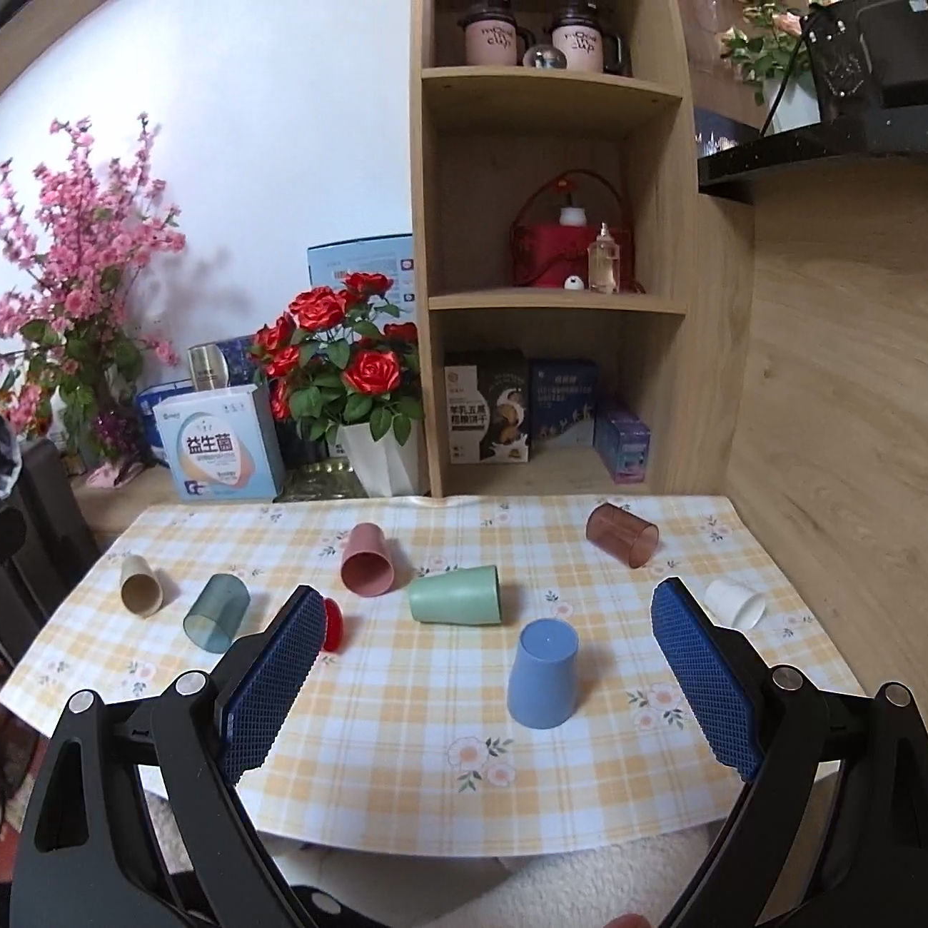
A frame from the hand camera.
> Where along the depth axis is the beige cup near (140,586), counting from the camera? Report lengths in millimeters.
507 mm
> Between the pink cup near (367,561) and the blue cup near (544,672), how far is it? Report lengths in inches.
12.7 in
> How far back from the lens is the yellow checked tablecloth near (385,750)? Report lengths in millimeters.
357 mm
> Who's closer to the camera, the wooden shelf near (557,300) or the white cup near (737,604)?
The white cup
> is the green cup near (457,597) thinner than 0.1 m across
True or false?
True
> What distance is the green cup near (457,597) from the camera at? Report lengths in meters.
0.488 m
